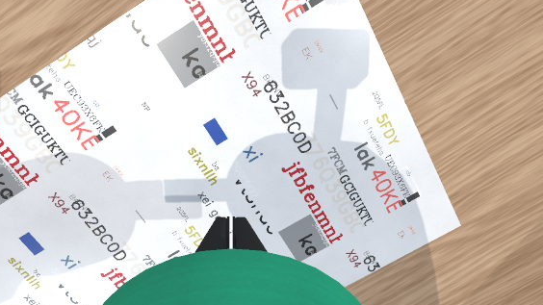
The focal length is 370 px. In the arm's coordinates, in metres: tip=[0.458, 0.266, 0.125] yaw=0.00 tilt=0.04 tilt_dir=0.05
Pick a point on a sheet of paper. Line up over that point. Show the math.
Sheet of paper: at (187, 144)
Spot straight below the gripper: (225, 165)
Offset right in the picture ≈ -0.021 m
Offset up in the picture ≈ 0.013 m
Picture right, in the arm's axes = (cos(yaw), sin(yaw)) = (cos(0.00), sin(0.00)) = (1.000, 0.000)
Picture up, in the arm's axes = (-sin(yaw), cos(yaw)) = (0.000, 1.000)
Move = offset right · picture right + offset up · picture up = -0.021 · (1.000, 0.000) + 0.013 · (0.000, 1.000) = (-0.021, 0.013) m
Goal = tip + move = (0.458, 0.266) + (-0.021, 0.013) = (0.437, 0.279) m
Length of the move = √((-0.021)² + 0.013²) = 0.025 m
Lined up before moving (within 0.02 m)? 0.025 ≥ 0.02, so no
